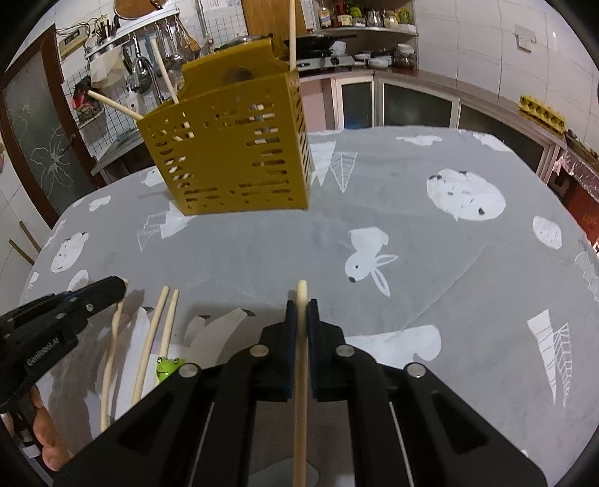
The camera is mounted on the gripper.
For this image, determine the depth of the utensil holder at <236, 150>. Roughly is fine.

7 inches

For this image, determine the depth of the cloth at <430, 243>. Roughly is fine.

7 inches

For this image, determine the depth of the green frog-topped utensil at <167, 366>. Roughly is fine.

5 inches

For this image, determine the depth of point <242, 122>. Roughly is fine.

6 inches

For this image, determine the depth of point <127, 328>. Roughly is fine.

6 inches

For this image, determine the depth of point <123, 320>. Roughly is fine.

6 inches

